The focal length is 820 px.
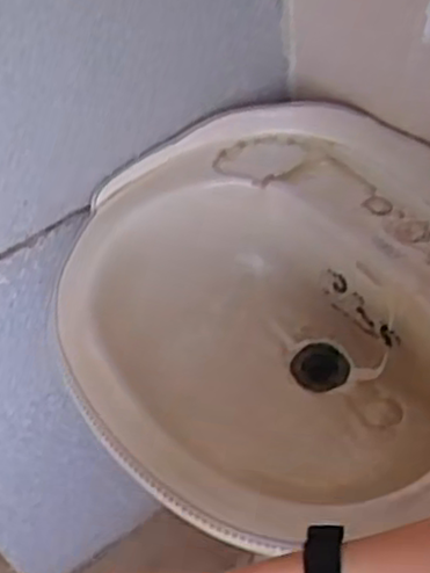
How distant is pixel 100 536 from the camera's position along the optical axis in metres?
1.46

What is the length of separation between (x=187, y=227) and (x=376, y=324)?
244 millimetres

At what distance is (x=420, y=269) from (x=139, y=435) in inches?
12.88

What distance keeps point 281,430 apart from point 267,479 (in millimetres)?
68

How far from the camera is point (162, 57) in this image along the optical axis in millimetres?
937

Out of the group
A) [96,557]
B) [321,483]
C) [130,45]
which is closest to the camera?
[321,483]

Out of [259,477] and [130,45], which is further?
[130,45]

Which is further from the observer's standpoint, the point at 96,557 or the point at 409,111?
the point at 96,557

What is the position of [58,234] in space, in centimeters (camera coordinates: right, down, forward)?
(-18.0, -5.7, 97.4)

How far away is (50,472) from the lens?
1244 millimetres

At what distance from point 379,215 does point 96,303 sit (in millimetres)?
340

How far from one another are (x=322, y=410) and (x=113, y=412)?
9.58 inches

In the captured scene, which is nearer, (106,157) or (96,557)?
(106,157)

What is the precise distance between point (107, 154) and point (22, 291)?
191 mm

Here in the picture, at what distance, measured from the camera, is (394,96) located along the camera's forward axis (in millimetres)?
968

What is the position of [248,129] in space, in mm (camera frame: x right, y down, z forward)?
(41, -183, 1005)

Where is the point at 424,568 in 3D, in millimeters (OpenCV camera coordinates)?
(118, 158, 438)

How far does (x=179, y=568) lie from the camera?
152.8cm

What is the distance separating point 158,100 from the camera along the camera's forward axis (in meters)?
0.96

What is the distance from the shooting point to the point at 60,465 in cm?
125.8

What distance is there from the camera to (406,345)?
847mm

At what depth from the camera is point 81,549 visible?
1.44 meters

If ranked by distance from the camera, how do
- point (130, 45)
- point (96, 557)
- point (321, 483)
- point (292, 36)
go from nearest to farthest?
point (321, 483) → point (130, 45) → point (292, 36) → point (96, 557)
